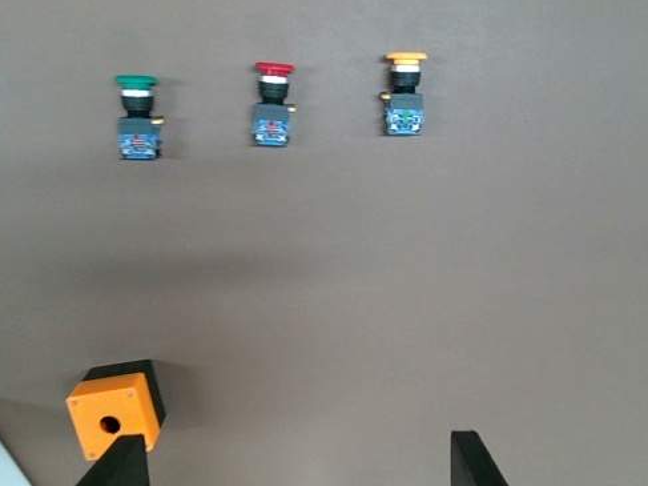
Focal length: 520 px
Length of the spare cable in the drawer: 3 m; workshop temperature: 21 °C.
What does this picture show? It shows three push buttons with differently coloured caps and an orange and black box on a grey surface, with dark gripper fingers at the bottom edge.
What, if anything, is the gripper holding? Nothing
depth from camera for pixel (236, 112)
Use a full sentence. Pixel (236, 112) appears at a camera distance of 521 millimeters.
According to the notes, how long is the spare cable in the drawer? The spare cable in the drawer is 3 m long.
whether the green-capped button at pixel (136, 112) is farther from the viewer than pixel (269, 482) nope
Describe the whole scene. Three push buttons with green, red and yellow-orange caps lie in a row on a plain grey surface. An orange and black box with a round hole in its face sits at the lower left. The dark fingers of a gripper reach in from the bottom edge.
